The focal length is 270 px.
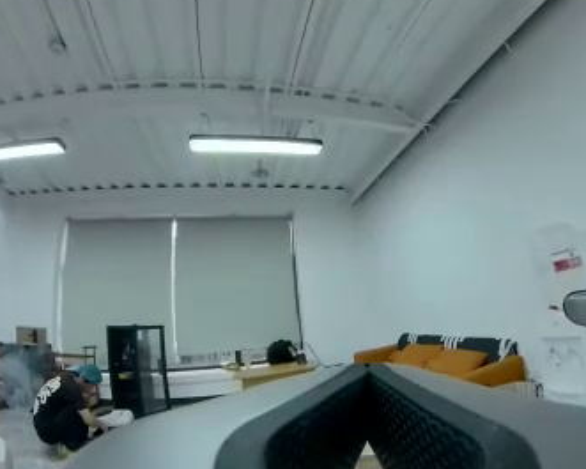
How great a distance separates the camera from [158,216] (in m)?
3.636

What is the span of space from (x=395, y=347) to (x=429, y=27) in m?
3.049

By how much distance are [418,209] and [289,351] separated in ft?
7.796

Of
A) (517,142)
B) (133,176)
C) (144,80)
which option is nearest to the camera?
(517,142)

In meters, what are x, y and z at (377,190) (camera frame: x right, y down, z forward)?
(1.093, -0.586, 3.336)

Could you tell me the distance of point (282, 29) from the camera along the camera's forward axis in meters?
1.551

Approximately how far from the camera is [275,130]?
261.1 cm

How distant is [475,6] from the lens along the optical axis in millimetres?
1171

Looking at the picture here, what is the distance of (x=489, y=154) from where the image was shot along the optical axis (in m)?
1.582

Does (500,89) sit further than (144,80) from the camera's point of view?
No

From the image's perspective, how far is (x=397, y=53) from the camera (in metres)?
1.683

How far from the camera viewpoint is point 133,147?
106.78 inches

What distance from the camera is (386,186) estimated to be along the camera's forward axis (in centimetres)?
311.0

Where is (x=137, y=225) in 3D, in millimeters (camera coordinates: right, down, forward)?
(-2171, -114, 3663)

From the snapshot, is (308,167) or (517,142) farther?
(308,167)

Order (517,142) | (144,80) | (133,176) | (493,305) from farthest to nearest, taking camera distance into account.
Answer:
(133,176), (144,80), (493,305), (517,142)

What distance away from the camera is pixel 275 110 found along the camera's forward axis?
2076 mm

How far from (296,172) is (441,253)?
2.103m

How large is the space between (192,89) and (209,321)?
2.740m

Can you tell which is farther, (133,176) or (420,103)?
(133,176)

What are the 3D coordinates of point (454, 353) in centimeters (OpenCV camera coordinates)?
(128.3, 101.3, 183.6)

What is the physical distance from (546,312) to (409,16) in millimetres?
2044

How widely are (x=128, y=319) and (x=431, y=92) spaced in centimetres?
434.7
